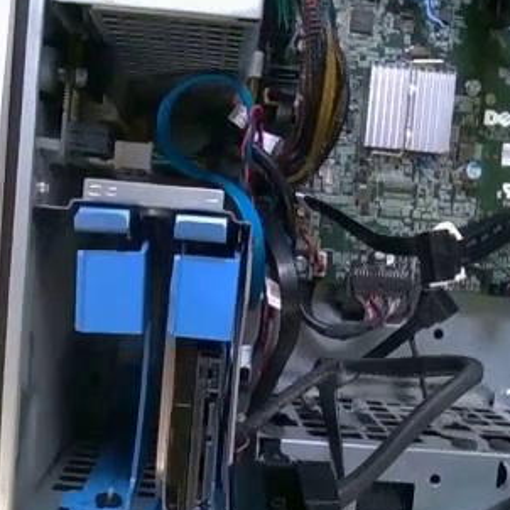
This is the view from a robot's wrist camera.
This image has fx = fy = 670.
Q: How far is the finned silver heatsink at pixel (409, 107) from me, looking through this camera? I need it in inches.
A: I'd say 13.2 in.
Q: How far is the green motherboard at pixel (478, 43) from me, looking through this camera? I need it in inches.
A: I'd say 13.4 in.
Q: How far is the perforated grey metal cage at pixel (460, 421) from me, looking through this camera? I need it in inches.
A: I'd say 12.9 in.
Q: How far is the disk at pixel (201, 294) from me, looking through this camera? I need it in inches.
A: I'd say 8.3 in.
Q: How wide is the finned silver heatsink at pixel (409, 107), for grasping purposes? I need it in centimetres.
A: My estimate is 4.2 cm.
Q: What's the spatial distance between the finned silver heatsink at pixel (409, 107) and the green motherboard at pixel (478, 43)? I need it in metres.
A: Estimated: 0.052 m.
